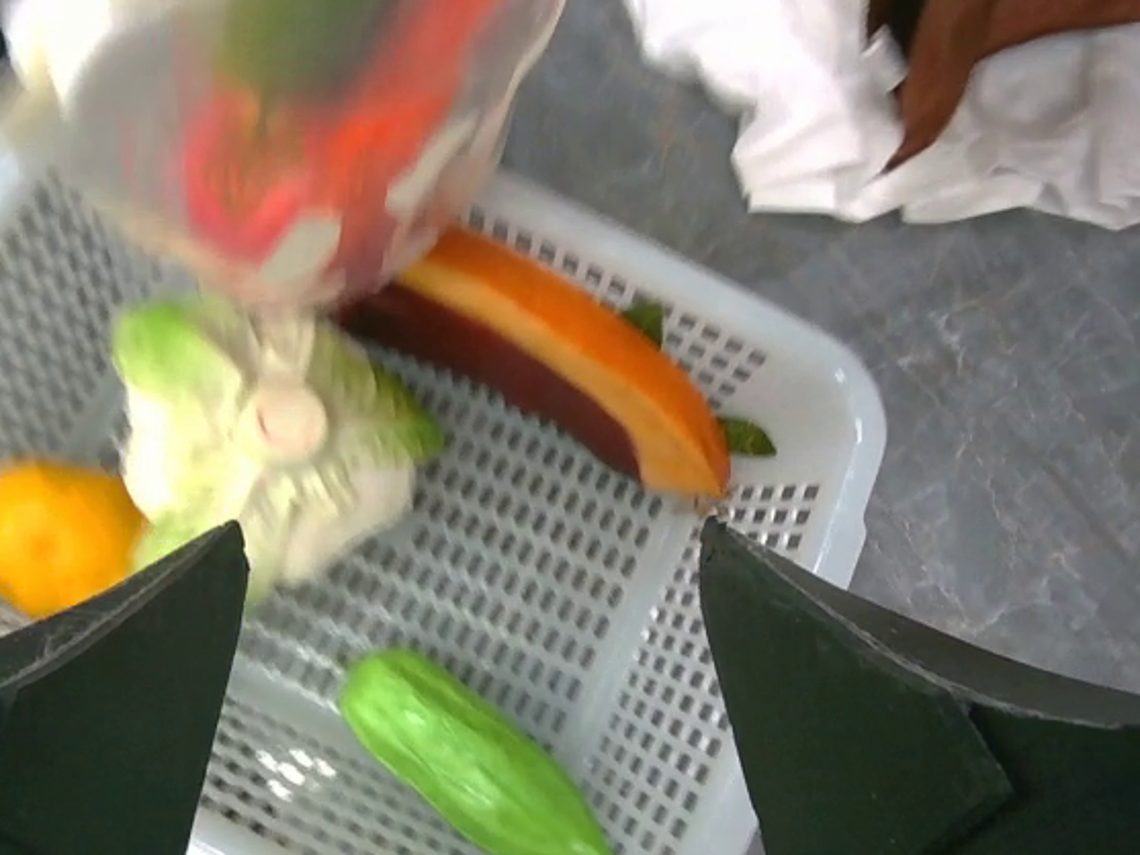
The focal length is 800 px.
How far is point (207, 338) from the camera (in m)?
0.311
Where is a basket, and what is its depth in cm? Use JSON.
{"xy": [537, 573], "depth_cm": 38.0}
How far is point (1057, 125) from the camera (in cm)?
43.5
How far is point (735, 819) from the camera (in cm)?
27.0
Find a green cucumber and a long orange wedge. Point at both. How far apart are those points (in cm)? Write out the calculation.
Green cucumber: pixel (428, 729), depth ≈ 30.9 cm
Long orange wedge: pixel (477, 309), depth ≈ 31.8 cm
Offset in the image plane ≈ 16.5 cm
Depth offset = 31.8 − 30.9 = 0.9 cm
Distance = √(offset in the image plane² + depth offset²) = √(16.5² + 0.9²) = 16.5 cm
